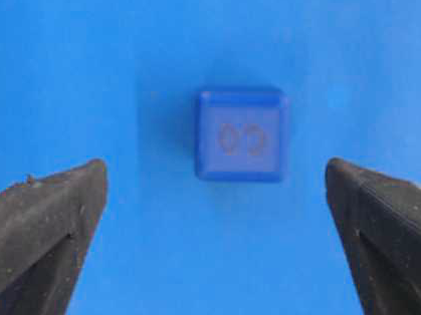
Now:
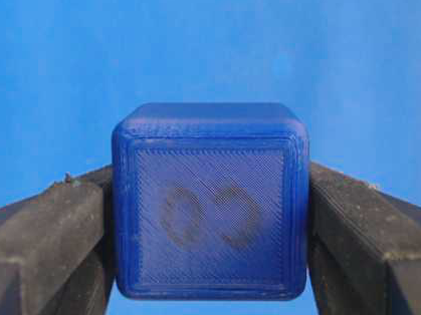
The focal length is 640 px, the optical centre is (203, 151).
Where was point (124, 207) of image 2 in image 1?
moved
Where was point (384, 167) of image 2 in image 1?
out of view
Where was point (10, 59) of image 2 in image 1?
[39, 89]
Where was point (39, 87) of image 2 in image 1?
[71, 120]
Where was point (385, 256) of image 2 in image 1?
on the gripper
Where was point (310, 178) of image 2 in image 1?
on the gripper
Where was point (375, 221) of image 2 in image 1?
on the gripper
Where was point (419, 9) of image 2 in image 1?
out of view
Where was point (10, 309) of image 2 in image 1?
on the gripper
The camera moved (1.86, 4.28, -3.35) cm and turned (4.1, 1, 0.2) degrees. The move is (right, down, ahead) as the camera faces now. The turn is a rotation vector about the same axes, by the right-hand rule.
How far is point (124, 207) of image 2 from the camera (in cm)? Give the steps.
In image 1: it moved, so can't triangulate
Estimated depth: about 13.2 cm
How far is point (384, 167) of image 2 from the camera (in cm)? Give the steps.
In image 1: out of view, so can't triangulate
Estimated depth: about 36.4 cm
